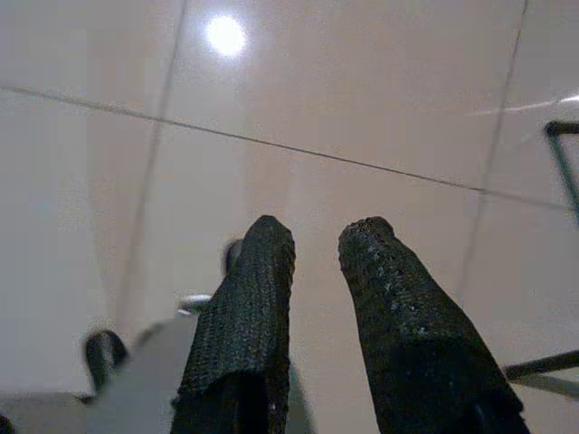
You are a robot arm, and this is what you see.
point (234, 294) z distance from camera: 7 centimetres
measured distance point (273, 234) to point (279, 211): 55 centimetres
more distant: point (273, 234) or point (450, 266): point (450, 266)
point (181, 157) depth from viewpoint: 64 centimetres
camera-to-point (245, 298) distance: 7 centimetres
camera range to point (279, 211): 64 centimetres
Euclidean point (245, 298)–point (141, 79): 67 centimetres
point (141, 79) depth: 64 centimetres
